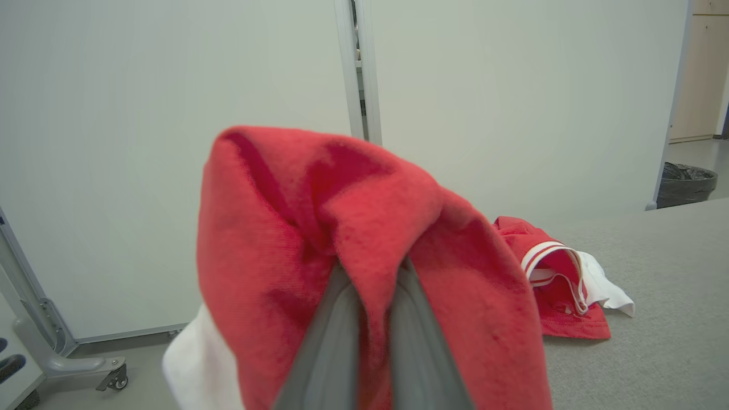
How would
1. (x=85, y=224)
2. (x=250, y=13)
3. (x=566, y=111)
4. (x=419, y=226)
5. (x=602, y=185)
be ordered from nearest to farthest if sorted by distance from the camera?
(x=419, y=226)
(x=250, y=13)
(x=85, y=224)
(x=566, y=111)
(x=602, y=185)

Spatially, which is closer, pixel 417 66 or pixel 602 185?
pixel 417 66

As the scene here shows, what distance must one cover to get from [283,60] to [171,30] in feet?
0.84

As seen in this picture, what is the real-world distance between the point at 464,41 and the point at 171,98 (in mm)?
746

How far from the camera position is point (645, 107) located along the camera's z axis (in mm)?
830

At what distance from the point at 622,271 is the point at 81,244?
3.885 ft

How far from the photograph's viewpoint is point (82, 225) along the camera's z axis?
28.13 inches

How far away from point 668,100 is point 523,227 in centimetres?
99.9

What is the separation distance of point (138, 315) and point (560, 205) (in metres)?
1.35

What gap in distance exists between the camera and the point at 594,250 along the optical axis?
0.44 m

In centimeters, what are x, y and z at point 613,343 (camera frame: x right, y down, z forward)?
(25.9, 14.6, 27.9)

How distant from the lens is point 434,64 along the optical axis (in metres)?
0.72

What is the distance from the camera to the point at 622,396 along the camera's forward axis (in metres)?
0.23

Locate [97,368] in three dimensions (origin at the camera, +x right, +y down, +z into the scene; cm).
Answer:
(-70.4, 43.7, 69.8)

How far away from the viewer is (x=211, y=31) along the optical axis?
63.3 centimetres

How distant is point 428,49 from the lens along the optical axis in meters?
0.71

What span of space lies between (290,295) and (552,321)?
0.32m

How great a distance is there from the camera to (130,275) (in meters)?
0.77

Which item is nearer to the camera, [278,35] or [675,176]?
[278,35]

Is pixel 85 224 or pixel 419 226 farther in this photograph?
pixel 85 224

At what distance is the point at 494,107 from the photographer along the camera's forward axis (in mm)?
770

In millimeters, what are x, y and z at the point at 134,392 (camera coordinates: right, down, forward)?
(-604, 498, 701)

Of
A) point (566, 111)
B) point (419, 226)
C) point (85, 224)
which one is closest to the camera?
point (419, 226)
